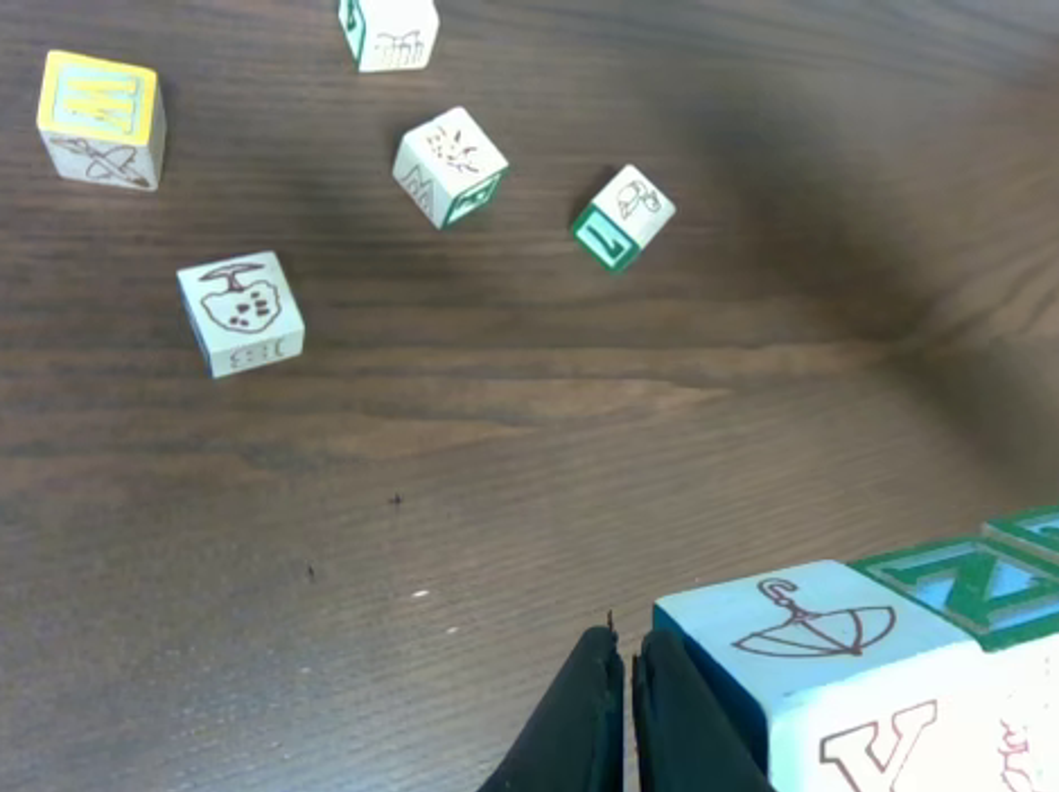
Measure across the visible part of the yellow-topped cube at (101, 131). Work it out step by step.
Real size ≈ 3.9 cm
Endpoints: (94, 180), (112, 62)
Apparent size = sqrt((112 - 94)^2 + (180 - 62)^2) = 119 px
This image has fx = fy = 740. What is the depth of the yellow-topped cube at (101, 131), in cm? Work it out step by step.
Distance = focal length * real size / apparent size = 740 * 3.9 / 119 = 24.3 cm
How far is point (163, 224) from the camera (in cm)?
26.0
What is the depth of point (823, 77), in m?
0.444
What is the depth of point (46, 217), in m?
0.244
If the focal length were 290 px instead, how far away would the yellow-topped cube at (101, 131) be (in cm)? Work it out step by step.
Distance = focal length * real size / apparent size = 290 * 3.9 / 119 = 9.5 cm
